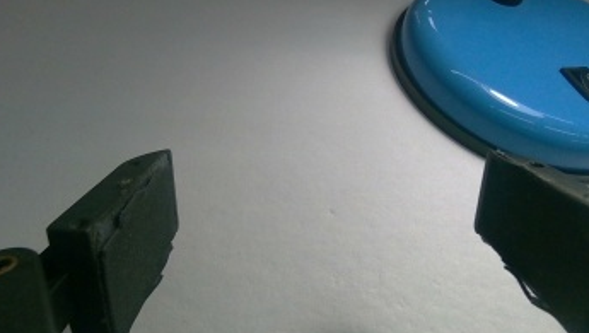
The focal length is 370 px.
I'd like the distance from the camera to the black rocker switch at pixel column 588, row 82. About 16.8 cm
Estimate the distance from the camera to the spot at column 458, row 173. About 16.1 cm
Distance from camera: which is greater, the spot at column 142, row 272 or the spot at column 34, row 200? The spot at column 34, row 200
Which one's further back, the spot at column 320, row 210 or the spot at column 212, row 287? The spot at column 320, row 210
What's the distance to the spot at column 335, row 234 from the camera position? About 13.6 cm
